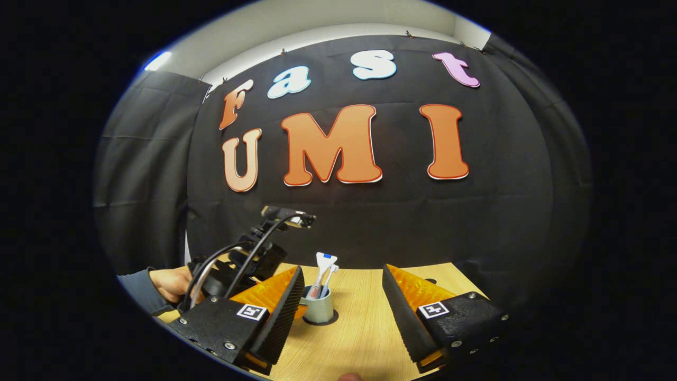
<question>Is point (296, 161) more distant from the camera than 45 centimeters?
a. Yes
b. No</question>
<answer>a. Yes</answer>
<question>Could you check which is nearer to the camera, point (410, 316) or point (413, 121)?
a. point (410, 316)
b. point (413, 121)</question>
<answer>a. point (410, 316)</answer>
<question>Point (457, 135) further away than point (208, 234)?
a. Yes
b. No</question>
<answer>b. No</answer>
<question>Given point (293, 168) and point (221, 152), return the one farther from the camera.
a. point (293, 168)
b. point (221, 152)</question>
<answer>b. point (221, 152)</answer>
